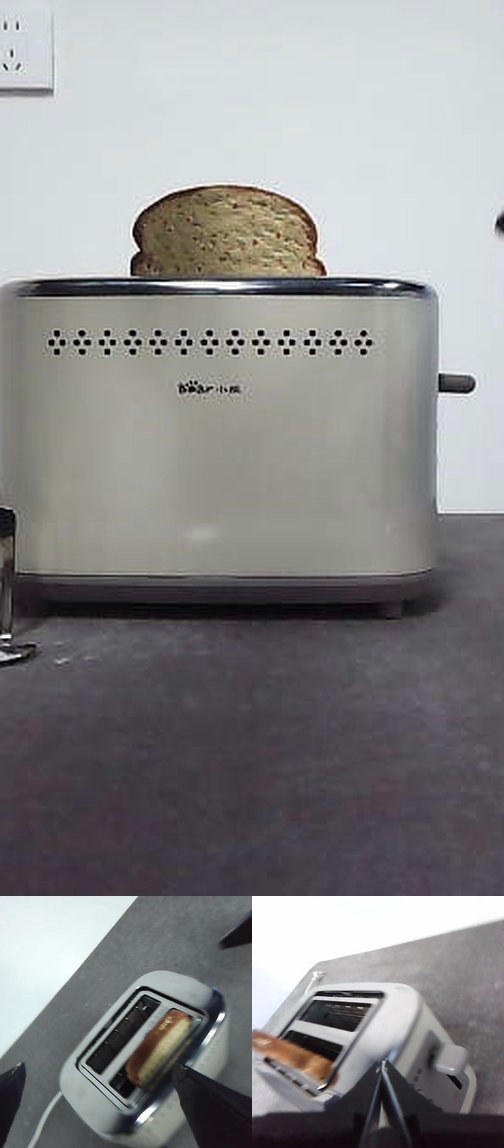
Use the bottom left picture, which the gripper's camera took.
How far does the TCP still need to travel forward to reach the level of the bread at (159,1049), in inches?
5.3 in
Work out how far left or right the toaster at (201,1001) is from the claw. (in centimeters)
Right 13.9 cm
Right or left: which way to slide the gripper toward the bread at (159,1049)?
Right
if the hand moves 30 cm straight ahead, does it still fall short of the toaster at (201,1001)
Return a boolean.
False
